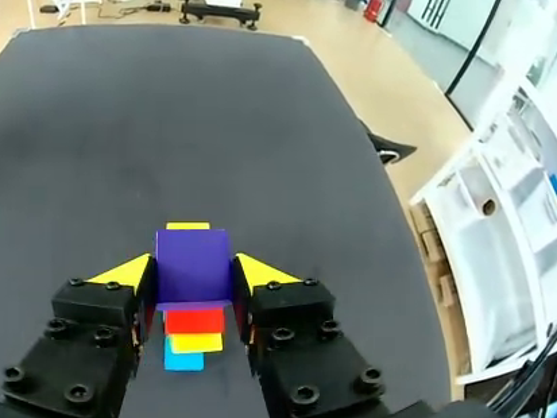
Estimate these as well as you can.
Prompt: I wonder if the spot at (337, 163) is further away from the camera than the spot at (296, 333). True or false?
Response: True.

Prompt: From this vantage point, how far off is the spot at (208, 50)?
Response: The image puts the spot at (208, 50) at a depth of 45.0 cm.

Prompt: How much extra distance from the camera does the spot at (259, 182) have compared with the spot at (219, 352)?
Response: Subtracting the depth of the spot at (219, 352) from that of the spot at (259, 182) gives 10.7 cm.

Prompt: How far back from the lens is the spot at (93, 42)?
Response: Relative to the camera, the spot at (93, 42) sits at a depth of 36.8 cm.

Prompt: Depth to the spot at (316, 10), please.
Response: The z-distance from the camera to the spot at (316, 10) is 290.5 cm.

